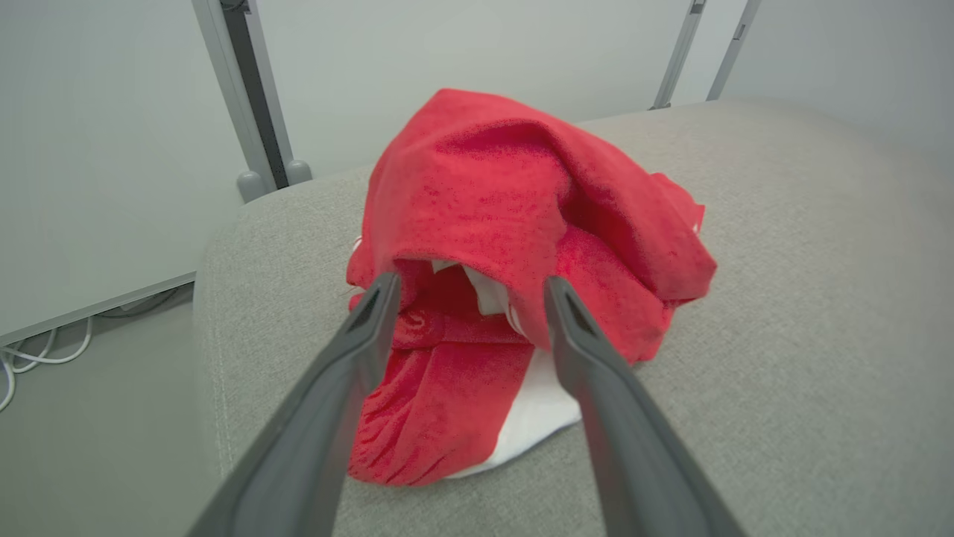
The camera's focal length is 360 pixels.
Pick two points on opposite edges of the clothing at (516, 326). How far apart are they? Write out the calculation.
Actual size: about 14.2 cm
Endpoints: (480, 469), (567, 125)
Size in the image = sqrt((567 - 480)^2 + (469 - 125)^2) = 355 px
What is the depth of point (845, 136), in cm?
53.8
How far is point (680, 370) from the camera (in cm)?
21.3
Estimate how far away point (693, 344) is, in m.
0.226
